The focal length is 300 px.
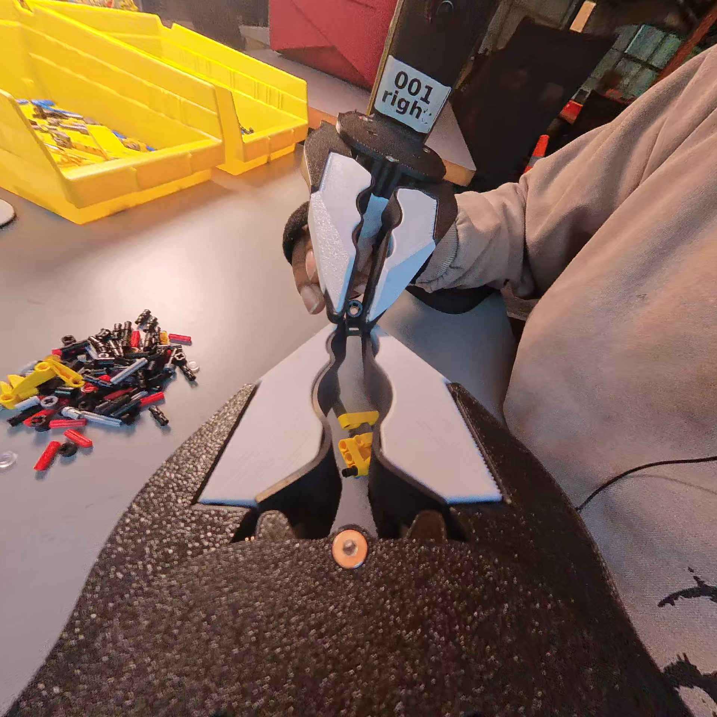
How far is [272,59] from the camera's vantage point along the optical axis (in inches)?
30.24

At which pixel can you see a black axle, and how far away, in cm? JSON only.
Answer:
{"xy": [350, 472], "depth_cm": 17.2}

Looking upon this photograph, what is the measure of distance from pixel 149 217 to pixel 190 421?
258mm

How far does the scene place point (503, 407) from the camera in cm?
28.2

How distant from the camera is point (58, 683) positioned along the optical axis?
0.04 meters

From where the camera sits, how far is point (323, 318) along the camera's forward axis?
0.30 meters

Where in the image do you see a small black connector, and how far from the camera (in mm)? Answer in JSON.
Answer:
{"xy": [354, 310], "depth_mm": 124}

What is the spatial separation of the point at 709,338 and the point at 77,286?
17.09 inches

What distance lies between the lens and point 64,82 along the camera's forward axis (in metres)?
0.40

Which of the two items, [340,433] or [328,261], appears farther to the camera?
[340,433]

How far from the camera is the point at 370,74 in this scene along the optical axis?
2.625ft

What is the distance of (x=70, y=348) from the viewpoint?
0.20 m

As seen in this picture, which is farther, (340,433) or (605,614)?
(340,433)

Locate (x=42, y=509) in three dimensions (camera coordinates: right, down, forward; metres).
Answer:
(-0.163, 0.078, 0.155)

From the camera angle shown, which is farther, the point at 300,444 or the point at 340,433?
the point at 340,433

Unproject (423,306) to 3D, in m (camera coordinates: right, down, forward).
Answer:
(0.079, -0.063, 0.365)

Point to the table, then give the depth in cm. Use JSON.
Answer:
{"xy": [217, 271], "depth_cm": 30.4}

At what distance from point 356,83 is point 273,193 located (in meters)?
0.66

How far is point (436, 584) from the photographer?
0.05 metres

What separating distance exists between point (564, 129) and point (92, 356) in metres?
4.06
